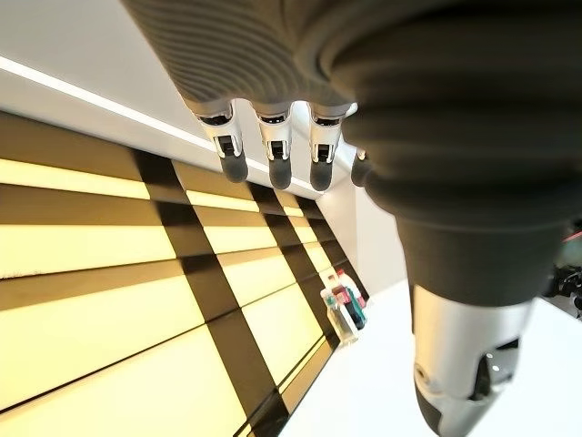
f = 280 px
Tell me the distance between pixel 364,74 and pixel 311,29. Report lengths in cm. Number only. 1.3
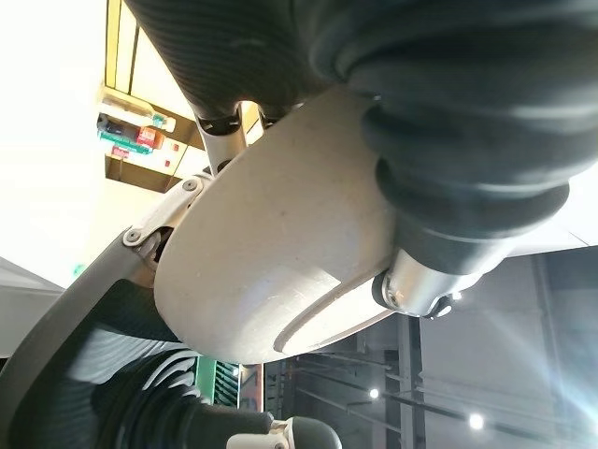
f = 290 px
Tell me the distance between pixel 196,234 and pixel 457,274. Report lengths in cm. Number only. 7.7
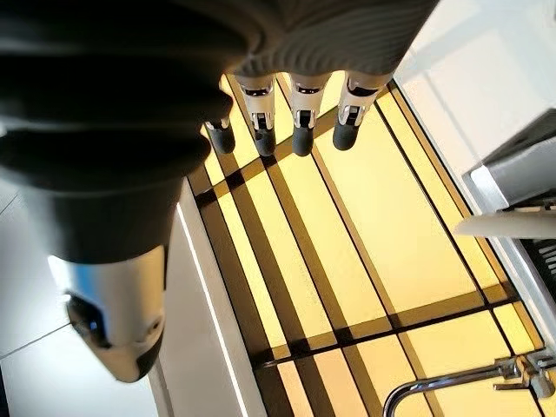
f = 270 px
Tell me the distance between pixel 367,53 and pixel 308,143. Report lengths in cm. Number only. 12.6
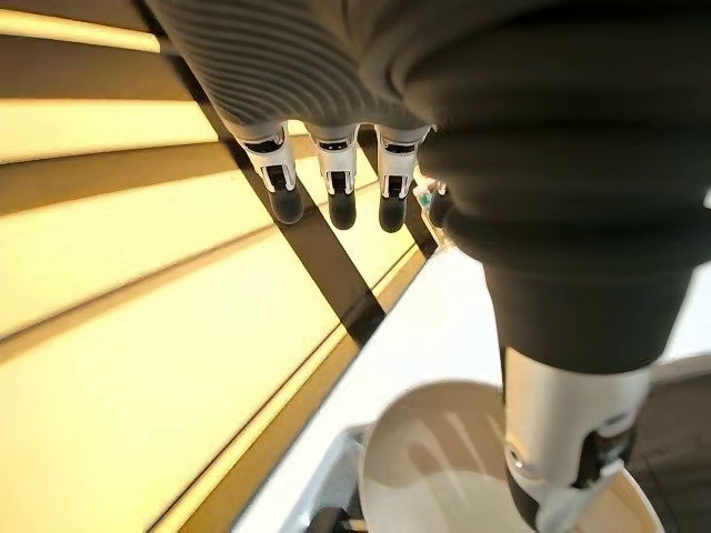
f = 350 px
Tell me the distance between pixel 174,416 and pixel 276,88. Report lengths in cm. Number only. 50.6
